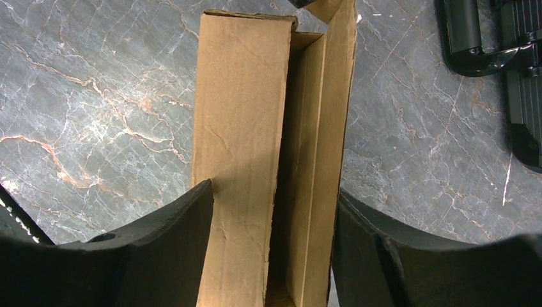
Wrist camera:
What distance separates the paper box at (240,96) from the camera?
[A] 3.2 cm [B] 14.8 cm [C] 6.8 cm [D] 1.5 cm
[B]
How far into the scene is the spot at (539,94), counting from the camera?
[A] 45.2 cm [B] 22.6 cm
[B]
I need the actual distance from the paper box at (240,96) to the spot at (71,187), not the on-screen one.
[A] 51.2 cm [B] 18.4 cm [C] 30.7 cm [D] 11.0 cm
[B]
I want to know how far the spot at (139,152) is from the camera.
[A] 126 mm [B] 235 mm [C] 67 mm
[B]
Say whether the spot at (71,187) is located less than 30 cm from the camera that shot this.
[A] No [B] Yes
[B]
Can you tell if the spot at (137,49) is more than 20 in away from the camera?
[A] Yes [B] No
[B]
